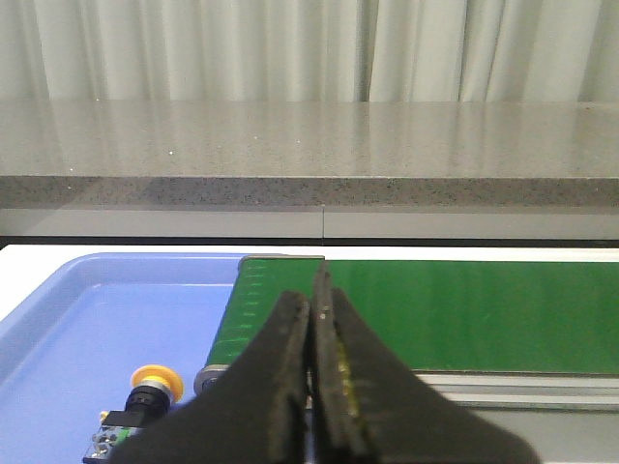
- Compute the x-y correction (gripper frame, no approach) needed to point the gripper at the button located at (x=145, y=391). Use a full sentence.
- For the TCP to aim directly at the button located at (x=145, y=391), the required in-plane correction is 111 mm left and 161 mm down.
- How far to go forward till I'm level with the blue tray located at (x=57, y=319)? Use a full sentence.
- The remaining forward travel before the fingers are even with the blue tray located at (x=57, y=319) is 294 mm.
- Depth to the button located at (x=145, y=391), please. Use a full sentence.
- Looking through the camera, the button located at (x=145, y=391) is about 333 mm away.
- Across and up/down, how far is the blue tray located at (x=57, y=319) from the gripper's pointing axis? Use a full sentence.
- In the tool frame, pointing the fingers straight at the blue tray located at (x=57, y=319) calls for a shift of 233 mm left and 181 mm down.
